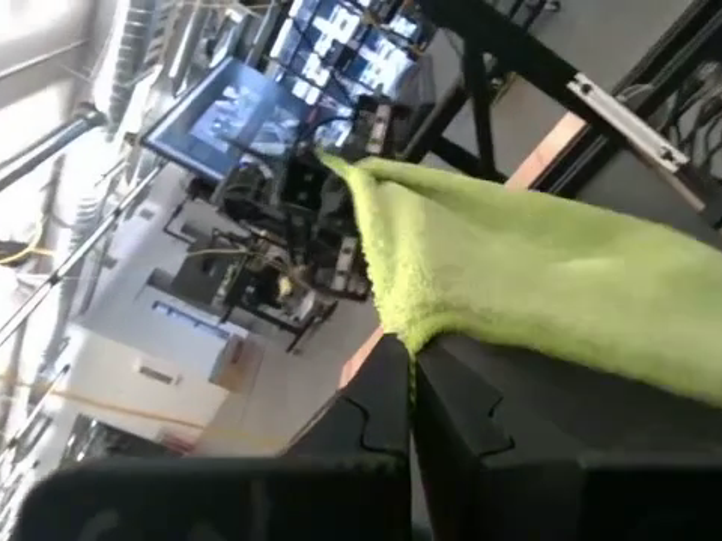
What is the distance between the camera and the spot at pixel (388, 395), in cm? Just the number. 7.4
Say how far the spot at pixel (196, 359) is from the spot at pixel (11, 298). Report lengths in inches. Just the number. 69.9
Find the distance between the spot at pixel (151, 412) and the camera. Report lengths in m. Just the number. 5.096
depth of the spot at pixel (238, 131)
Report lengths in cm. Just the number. 167.2
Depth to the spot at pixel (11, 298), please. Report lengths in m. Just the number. 4.467
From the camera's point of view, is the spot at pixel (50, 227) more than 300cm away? Yep.
